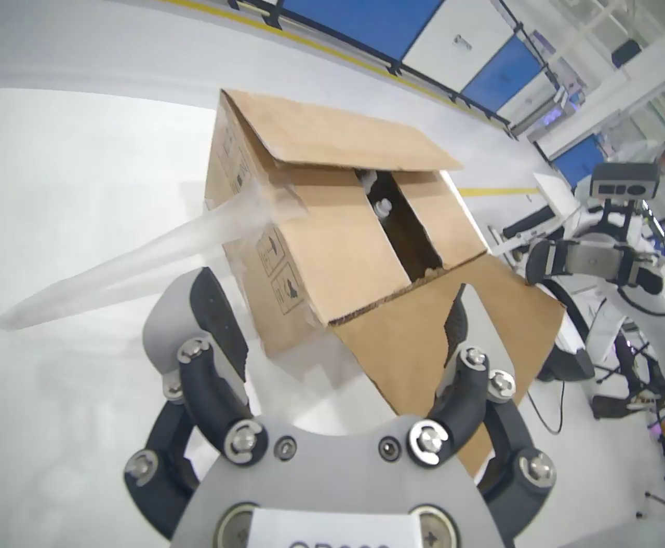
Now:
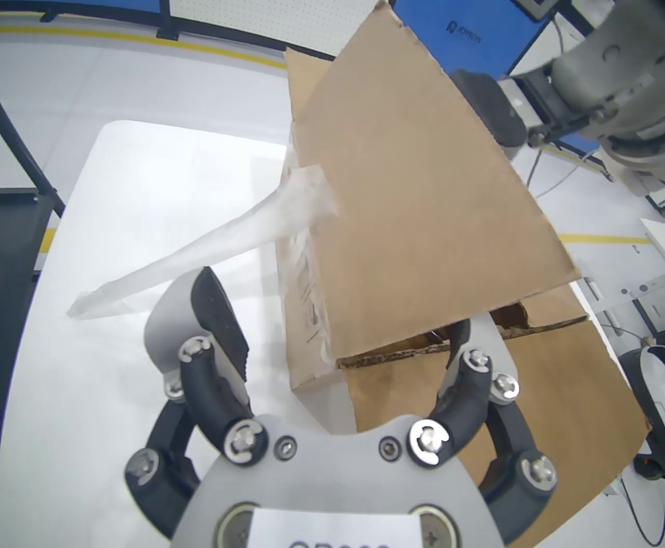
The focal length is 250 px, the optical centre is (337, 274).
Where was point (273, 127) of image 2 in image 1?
[176, 77]
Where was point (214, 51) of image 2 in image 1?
out of view
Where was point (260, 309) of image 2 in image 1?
hidden
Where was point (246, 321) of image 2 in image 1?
hidden
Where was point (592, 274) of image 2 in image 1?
[493, 222]
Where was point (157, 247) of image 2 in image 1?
[81, 240]
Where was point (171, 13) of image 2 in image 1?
out of view
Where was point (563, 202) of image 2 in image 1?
[470, 159]
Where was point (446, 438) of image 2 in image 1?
on the gripper
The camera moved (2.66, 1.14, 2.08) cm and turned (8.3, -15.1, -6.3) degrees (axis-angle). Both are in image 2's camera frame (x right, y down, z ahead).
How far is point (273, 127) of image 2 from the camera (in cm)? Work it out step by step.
Same point in image 1: (176, 77)
Lens distortion: too large to triangulate
Depth by eye ≈ 152.2 cm
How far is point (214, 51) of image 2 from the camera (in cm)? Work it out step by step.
Same point in image 1: out of view, so can't triangulate
Depth by eye ≈ 173.8 cm
